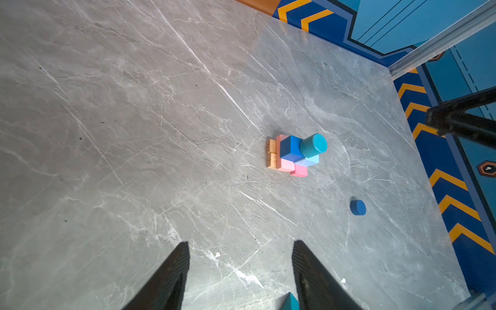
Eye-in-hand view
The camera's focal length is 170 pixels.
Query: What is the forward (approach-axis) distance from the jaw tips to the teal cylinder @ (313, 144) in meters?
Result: 0.173 m.
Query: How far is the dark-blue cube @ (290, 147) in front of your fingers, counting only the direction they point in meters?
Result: 0.192 m.
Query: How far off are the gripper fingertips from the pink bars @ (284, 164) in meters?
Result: 0.225 m.
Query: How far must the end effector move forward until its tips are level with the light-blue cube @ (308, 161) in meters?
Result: 0.191 m.
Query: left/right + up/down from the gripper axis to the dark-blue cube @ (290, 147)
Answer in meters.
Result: Right: 0.081 m / down: 0.032 m.
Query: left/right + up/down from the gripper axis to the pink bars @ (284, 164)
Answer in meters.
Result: Right: 0.078 m / down: 0.066 m.
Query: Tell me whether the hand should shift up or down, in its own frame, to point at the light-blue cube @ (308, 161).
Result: Down.
